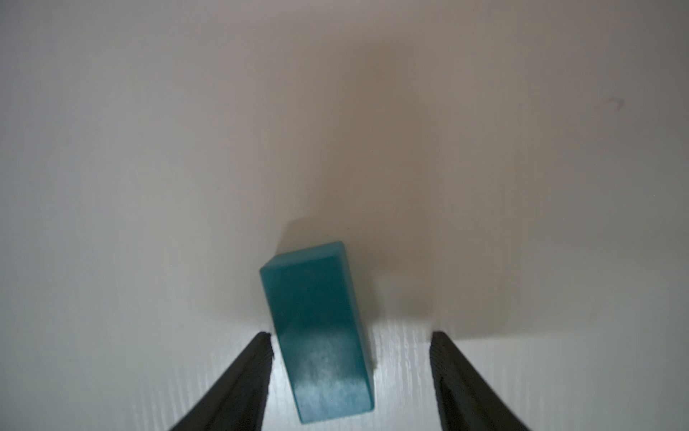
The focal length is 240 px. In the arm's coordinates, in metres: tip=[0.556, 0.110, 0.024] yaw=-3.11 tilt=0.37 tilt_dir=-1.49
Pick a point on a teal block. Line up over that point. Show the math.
Teal block: at (307, 279)
Going straight down, the gripper lands at: (347, 351)
Offset right in the image ≈ -0.014 m
Offset up in the image ≈ 0.030 m
Image right, in the arm's axes = (cos(yaw), sin(yaw)) = (cos(-3.11), sin(-3.11)) = (-1.000, -0.032)
Image up, in the arm's axes = (-sin(yaw), cos(yaw)) = (0.032, -1.000)
Move = offset right * image right + offset up * image up = -0.014 * (-1.000, -0.032) + 0.030 * (0.032, -1.000) = (0.015, -0.030) m
New position = tip + move = (0.556, 0.110) + (0.015, -0.030) = (0.571, 0.080) m
Length of the move = sqrt(0.015^2 + (-0.030)^2) = 0.034 m
Lined up already (within 0.02 m)? 0.034 >= 0.02, so no
